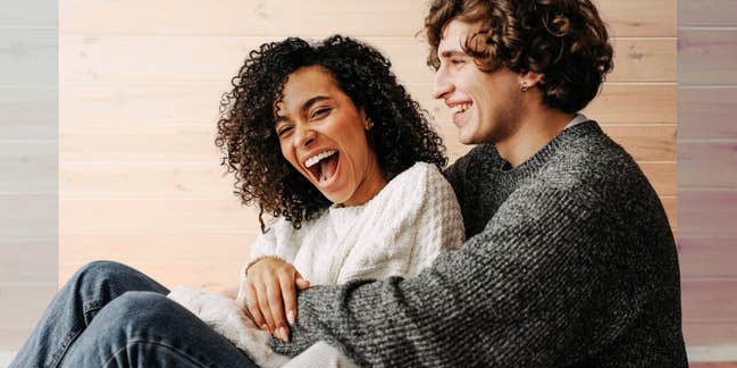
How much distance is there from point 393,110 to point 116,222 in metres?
1.28

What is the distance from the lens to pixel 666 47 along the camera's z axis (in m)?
2.60

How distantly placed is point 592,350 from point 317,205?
770 mm

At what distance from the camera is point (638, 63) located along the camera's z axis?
261 cm

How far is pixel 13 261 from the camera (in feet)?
10.2

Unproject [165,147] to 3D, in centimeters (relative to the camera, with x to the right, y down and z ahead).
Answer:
(-65, -12, 260)

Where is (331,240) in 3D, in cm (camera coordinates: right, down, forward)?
(-8, 11, 164)

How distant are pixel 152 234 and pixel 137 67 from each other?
21.1 inches

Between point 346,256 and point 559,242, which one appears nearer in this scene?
point 559,242

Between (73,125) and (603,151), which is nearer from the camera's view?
(603,151)

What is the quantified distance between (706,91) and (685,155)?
0.25m

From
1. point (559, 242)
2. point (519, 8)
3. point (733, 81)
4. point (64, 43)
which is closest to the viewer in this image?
point (559, 242)

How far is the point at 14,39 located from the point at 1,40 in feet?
0.16

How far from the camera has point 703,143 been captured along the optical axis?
307cm

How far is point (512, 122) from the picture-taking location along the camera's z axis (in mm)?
1466

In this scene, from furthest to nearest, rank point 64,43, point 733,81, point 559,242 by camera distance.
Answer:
1. point 733,81
2. point 64,43
3. point 559,242

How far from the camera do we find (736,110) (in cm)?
306

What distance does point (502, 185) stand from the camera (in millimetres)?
1499

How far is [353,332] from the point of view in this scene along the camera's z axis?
1126mm

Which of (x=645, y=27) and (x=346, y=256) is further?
(x=645, y=27)

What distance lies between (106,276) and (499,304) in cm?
78

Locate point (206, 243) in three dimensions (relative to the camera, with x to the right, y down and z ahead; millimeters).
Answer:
(-525, 193, 2627)

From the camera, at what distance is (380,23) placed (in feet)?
8.53
